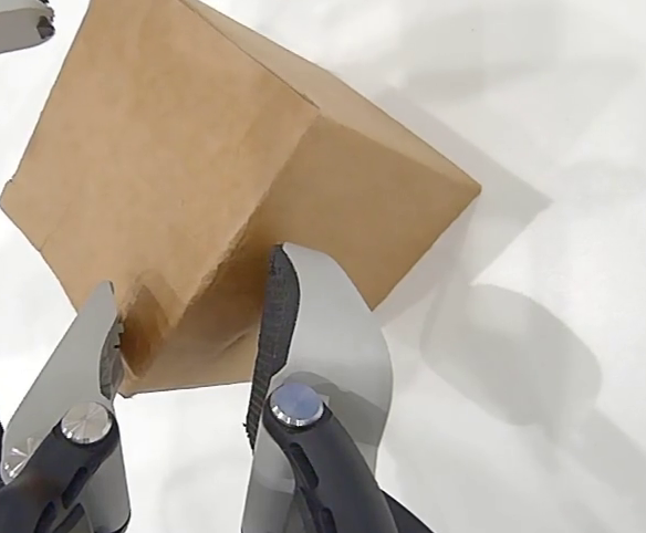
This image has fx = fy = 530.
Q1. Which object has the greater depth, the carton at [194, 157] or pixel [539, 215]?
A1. pixel [539, 215]

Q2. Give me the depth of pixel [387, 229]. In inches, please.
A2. around 6 inches

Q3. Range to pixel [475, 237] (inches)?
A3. around 6 inches

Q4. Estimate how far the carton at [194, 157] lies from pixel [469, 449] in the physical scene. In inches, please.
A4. around 4 inches

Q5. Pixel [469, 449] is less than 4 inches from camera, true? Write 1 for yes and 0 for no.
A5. 0

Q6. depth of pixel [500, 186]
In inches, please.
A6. around 6 inches

